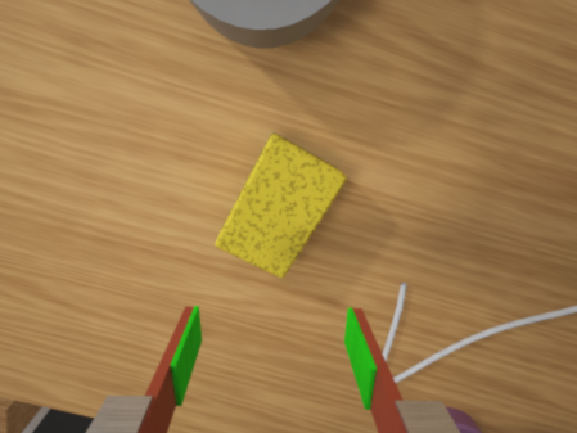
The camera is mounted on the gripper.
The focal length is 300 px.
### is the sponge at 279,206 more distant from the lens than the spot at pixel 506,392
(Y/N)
N

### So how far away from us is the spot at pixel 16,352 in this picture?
Somewhere near 0.272m.

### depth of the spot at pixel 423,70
It's roughly 0.212m from the lens.

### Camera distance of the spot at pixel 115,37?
Close to 0.194m.

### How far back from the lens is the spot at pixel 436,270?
The camera is 0.262m from the spot at pixel 436,270.

